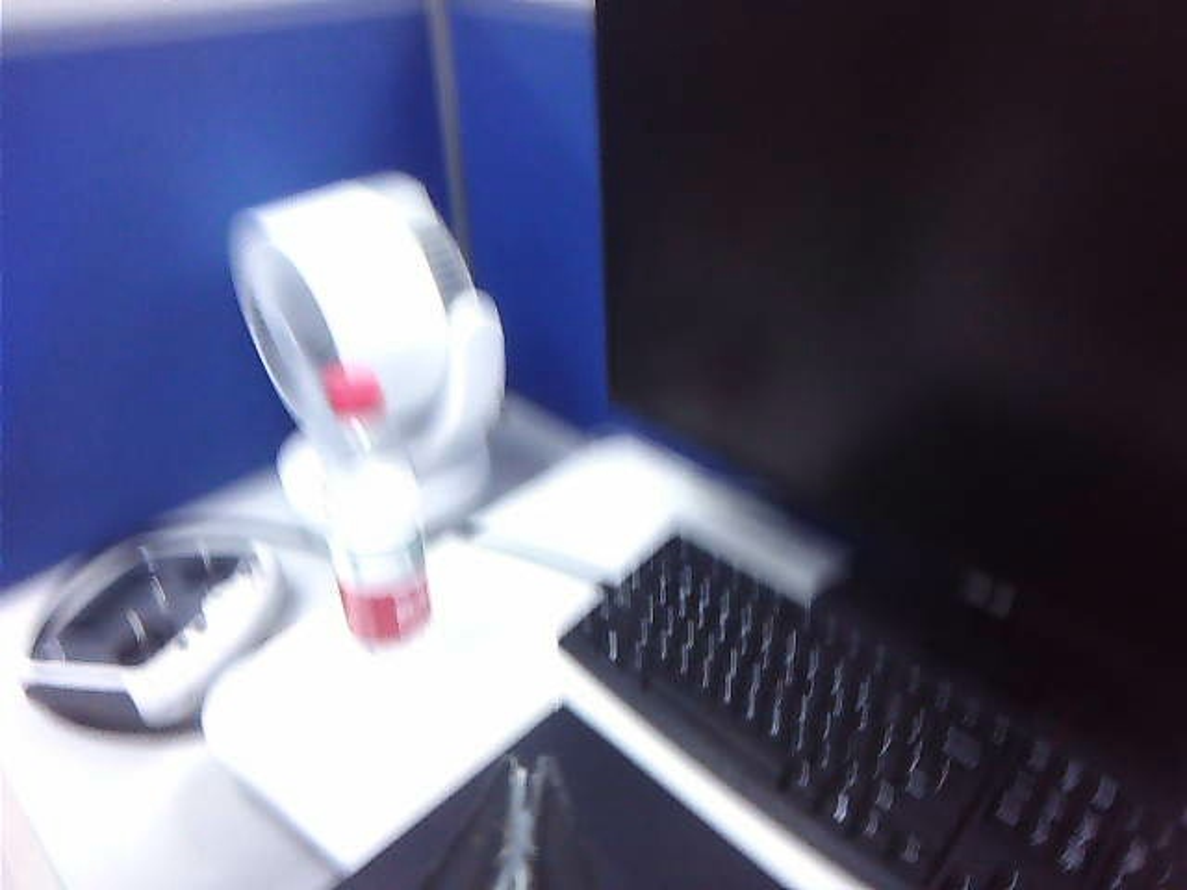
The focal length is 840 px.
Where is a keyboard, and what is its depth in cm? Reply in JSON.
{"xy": [859, 742], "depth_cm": 53.9}
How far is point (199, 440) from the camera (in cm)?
81.0
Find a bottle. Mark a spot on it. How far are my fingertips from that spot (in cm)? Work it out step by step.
Where the fingertips would meet: pixel (525, 770), depth ≈ 9.6 cm
Bottle: pixel (373, 495), depth ≈ 53.7 cm
Ahead = object depth - fingertip depth = 53.7 - 9.6 = 44.1 cm
Right of the fingertips ≈ -13.8 cm
Down from the fingertips ≈ -0.3 cm
Total distance = √(ahead² + right² + down²) = √(44.1² + (-13.8)² + (-0.3)²) = 46.2 cm
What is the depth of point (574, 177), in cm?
75.4
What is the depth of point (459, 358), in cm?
72.3
